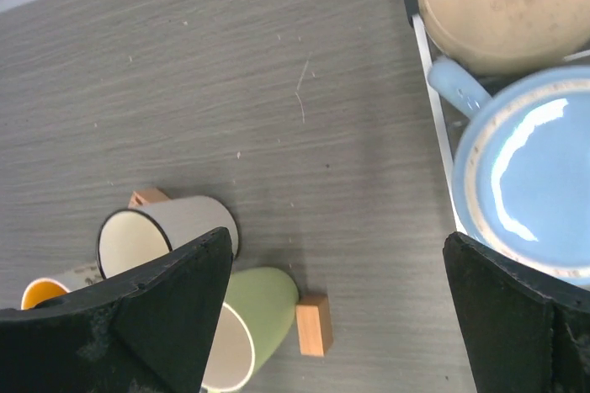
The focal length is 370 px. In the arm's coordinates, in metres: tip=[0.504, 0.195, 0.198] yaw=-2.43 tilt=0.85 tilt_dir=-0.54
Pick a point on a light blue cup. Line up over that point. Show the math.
Light blue cup: at (581, 169)
Where the gripper would land: (408, 200)
Offset right in the picture ≈ 0.100 m
Offset up in the picture ≈ 0.029 m
Picture right, in the arm's axes = (cos(yaw), sin(yaw)) = (cos(-2.43), sin(-2.43)) = (-0.757, -0.653)
Picture up, in the arm's axes = (-sin(yaw), cos(yaw)) = (0.653, -0.757)
Move = offset right × picture right + offset up × picture up = 0.100 × (-0.757, -0.653) + 0.029 × (0.653, -0.757) = (-0.057, -0.087) m
Target = tip + move = (0.504, 0.195) + (-0.057, -0.087) = (0.447, 0.108) m
Length of the move = √((-0.057)² + (-0.087)²) = 0.104 m
Already lined up (within 0.02 m)? 0.104 ≥ 0.02, so no
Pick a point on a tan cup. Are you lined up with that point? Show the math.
Tan cup: at (531, 23)
Where the gripper would land: (408, 200)
Offset right in the picture ≈ 0.076 m
Offset up in the picture ≈ 0.093 m
Picture right, in the arm's axes = (cos(yaw), sin(yaw)) = (cos(-2.43), sin(-2.43)) = (-0.757, -0.653)
Picture up, in the arm's axes = (-sin(yaw), cos(yaw)) = (0.653, -0.757)
Move = offset right × picture right + offset up × picture up = 0.076 × (-0.757, -0.653) + 0.093 × (0.653, -0.757) = (0.003, -0.120) m
Target = tip + move = (0.504, 0.195) + (0.003, -0.120) = (0.507, 0.075) m
Length of the move = √(0.003² + (-0.120)²) = 0.120 m
Lined up (within 0.02 m)? 0.120 ≥ 0.02, so no
